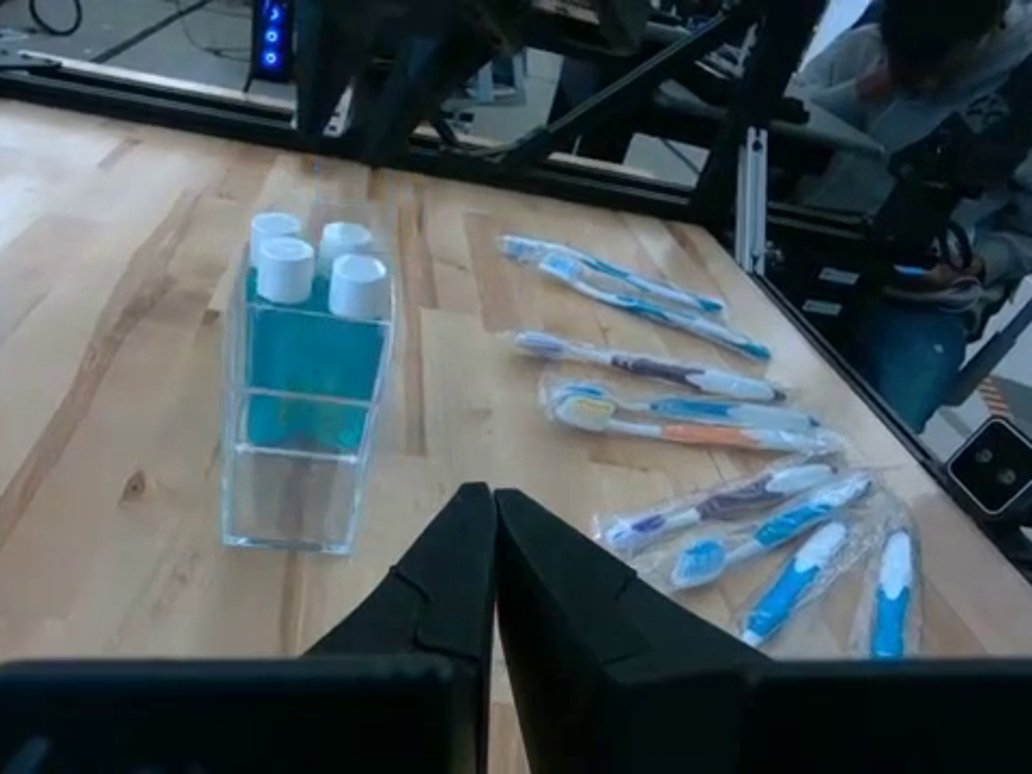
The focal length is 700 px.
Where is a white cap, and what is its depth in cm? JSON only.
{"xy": [287, 254], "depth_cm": 28.6}
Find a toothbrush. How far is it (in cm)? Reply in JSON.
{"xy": [803, 570], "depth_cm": 32.9}
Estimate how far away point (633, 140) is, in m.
0.915
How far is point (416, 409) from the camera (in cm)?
38.2
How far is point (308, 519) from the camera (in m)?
0.300
